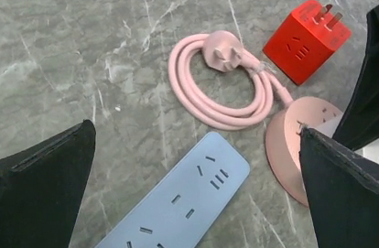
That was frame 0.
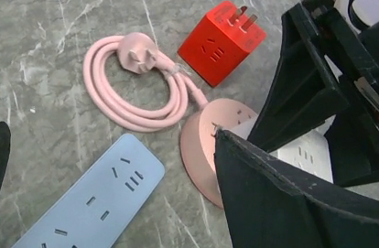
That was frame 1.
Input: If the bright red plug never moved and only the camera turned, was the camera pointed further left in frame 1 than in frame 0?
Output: No
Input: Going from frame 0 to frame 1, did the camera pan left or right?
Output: Right
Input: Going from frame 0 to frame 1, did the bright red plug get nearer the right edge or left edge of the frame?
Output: Left edge
